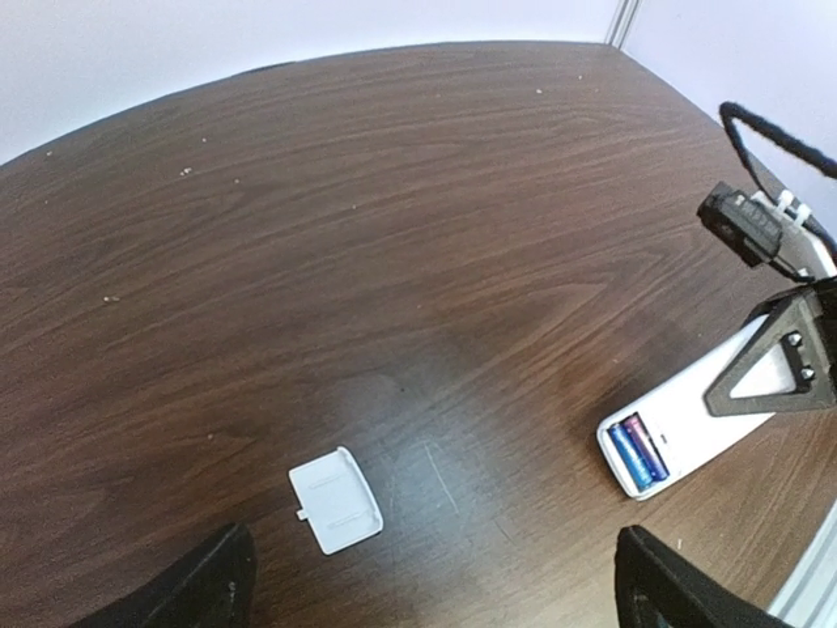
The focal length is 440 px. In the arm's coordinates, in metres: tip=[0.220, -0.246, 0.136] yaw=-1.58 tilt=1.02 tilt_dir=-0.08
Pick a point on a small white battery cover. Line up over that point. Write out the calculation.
Small white battery cover: at (341, 510)
Where the gripper would land: (401, 571)
Offset right in the picture ≈ -0.031 m
Offset up in the picture ≈ 0.030 m
Picture right, in the arm's axes = (cos(yaw), sin(yaw)) = (cos(-1.58), sin(-1.58)) = (-0.009, -1.000)
Picture up, in the arm's axes = (-sin(yaw), cos(yaw)) = (1.000, -0.009)
Move = offset right × picture right + offset up × picture up = -0.031 × (-0.009, -1.000) + 0.030 × (1.000, -0.009) = (0.030, 0.031) m
Goal = tip + move = (0.220, -0.246) + (0.030, 0.031) = (0.250, -0.215) m
Length of the move = √(0.030² + 0.031²) = 0.043 m
Lined up before moving (within 0.02 m)? 0.043 ≥ 0.02, so no
